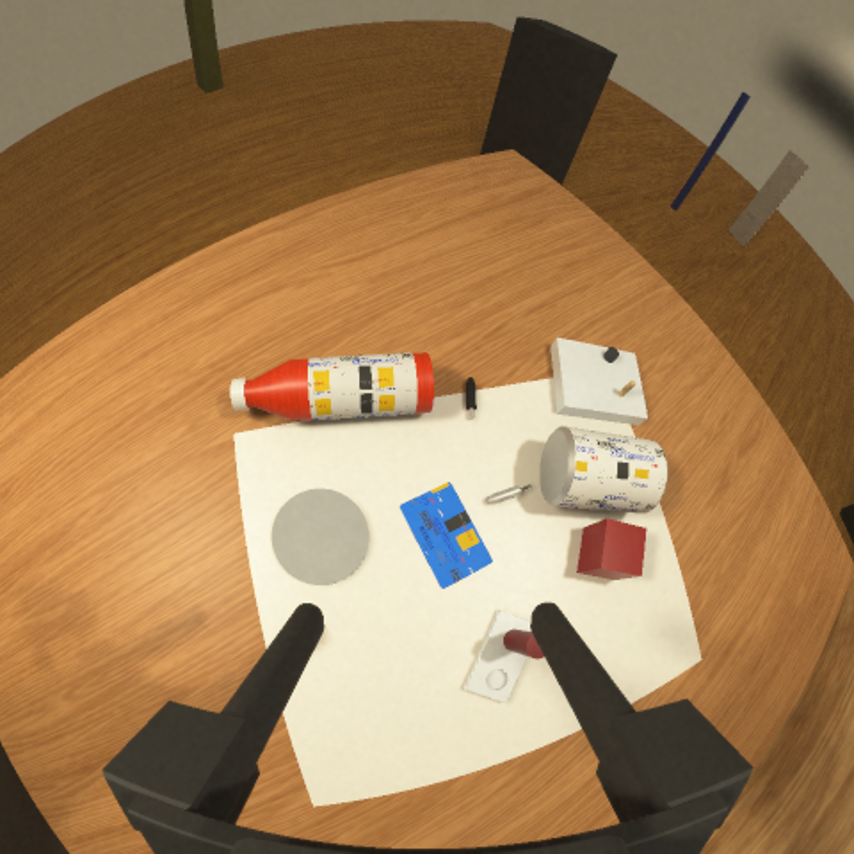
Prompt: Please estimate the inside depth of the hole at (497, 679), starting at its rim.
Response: 0.5 centimeters

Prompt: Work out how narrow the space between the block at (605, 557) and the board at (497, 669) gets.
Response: 6.5 centimeters

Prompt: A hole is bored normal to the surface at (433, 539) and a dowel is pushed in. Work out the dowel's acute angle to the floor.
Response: 90°

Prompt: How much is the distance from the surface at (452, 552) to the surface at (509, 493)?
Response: 7.6 centimeters

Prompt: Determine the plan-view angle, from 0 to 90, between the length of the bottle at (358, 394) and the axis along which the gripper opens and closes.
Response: 7°

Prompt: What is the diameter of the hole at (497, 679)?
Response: 2.0 centimeters

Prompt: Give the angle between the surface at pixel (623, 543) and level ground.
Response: 0°

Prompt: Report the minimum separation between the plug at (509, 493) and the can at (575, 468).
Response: 0.9 centimeters

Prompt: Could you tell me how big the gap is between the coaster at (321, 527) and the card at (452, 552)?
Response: 3.3 centimeters

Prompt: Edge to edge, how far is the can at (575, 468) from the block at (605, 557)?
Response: 1.1 centimeters

